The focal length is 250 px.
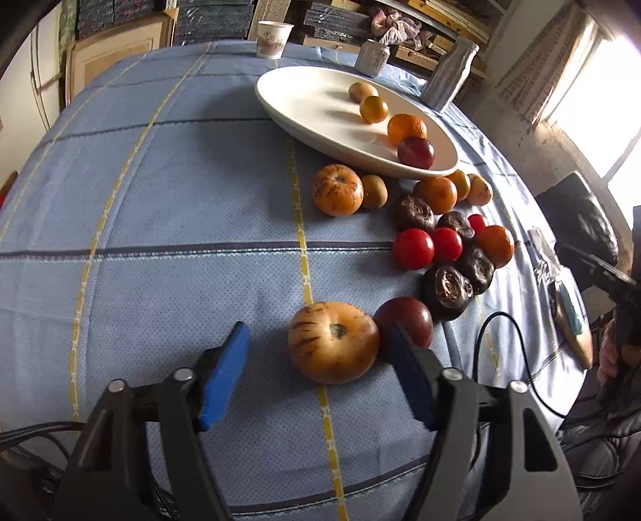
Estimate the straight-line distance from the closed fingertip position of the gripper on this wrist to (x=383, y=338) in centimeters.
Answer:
3.7

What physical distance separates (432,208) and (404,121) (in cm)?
10.7

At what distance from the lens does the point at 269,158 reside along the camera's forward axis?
0.667 feet

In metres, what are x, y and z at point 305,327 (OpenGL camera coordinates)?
(-0.005, -0.029, -0.109)

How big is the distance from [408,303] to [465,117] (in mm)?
618

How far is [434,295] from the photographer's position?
0.157 m

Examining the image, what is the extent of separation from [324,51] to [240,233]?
0.591 metres

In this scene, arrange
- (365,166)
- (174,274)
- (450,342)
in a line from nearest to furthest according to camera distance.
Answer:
(174,274), (450,342), (365,166)

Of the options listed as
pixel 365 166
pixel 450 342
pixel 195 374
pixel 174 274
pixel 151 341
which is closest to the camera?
pixel 195 374

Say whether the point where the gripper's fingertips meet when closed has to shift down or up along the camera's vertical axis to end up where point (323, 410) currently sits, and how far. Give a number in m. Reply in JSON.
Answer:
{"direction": "down", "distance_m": 0.047}

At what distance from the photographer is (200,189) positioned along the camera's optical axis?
0.169 meters

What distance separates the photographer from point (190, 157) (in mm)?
182

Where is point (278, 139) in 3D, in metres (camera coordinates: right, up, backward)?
(-0.039, 0.123, -0.220)

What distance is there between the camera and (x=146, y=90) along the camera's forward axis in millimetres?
224

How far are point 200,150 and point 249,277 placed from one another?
134mm

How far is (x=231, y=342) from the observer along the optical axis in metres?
0.093

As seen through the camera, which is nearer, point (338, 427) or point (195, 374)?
point (195, 374)

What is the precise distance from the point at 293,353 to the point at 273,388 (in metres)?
0.031

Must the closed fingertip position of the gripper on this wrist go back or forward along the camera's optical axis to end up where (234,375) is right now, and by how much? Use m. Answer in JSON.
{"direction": "back", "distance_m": 0.044}

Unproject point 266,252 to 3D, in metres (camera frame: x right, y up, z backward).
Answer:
(-0.033, 0.008, -0.159)

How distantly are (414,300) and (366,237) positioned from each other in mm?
71

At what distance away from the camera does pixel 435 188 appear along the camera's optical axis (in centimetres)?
19.8

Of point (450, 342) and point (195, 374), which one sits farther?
point (450, 342)

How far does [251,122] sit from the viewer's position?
22.5cm

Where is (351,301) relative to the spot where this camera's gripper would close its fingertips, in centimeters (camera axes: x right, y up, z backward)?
(2.2, 1.1, -2.7)

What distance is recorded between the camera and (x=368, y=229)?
192mm

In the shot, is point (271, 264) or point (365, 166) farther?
point (365, 166)
